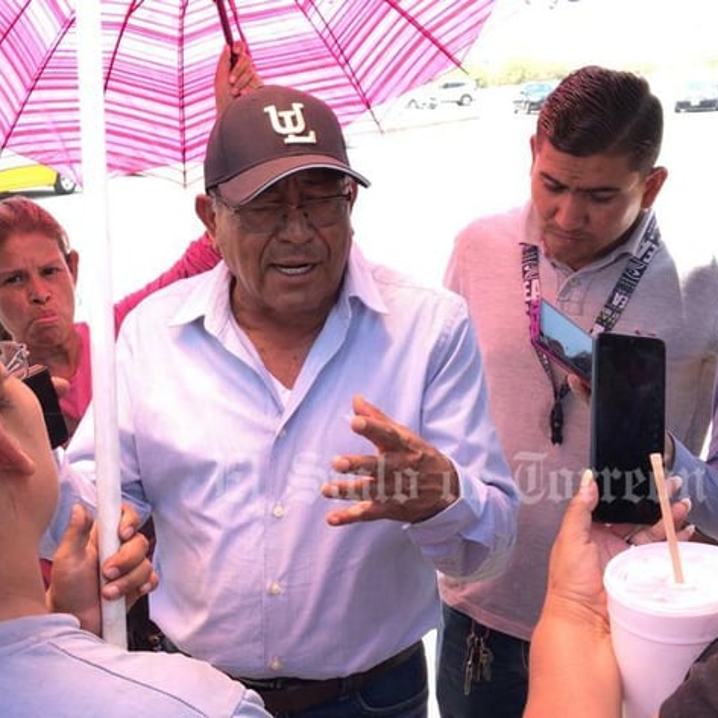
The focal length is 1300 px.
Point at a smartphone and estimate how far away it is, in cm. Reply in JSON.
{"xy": [627, 425], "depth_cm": 122.9}
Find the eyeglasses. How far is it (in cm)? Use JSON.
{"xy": [281, 210], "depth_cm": 139.0}
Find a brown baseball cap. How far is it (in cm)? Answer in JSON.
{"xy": [272, 143], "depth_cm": 136.9}
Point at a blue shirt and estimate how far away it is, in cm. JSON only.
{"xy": [281, 463], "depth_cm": 136.1}
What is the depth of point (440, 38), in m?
1.79
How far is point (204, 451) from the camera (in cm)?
136.1
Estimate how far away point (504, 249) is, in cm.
179.3
